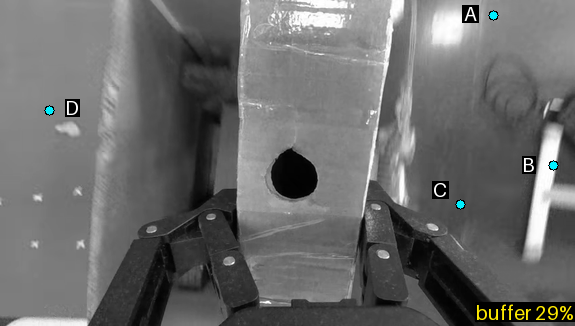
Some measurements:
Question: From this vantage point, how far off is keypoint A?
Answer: around 464 millimetres

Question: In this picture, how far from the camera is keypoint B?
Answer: around 486 millimetres

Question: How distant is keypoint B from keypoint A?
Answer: around 264 millimetres

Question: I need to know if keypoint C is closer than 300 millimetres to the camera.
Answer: nope

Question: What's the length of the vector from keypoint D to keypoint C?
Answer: around 708 millimetres

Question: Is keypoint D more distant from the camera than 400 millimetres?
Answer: yep

